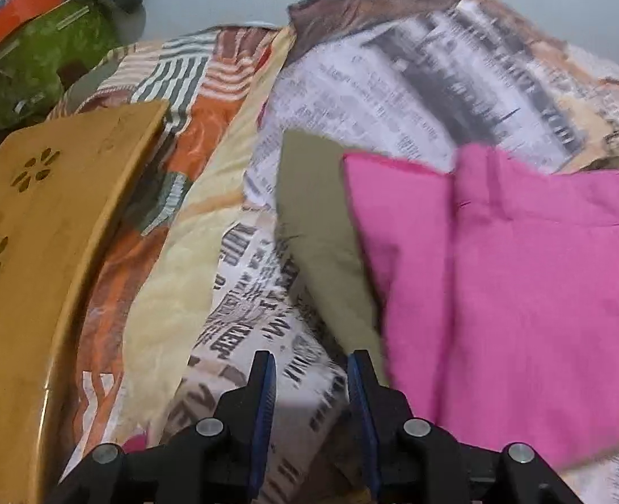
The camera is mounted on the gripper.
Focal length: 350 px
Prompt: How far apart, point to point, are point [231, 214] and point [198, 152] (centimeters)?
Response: 25.1 centimeters.

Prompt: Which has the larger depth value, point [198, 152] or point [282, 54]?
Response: Point [198, 152].

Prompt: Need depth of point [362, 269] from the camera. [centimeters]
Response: 16.4 centimeters.

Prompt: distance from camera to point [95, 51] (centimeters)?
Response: 90.3 centimeters.

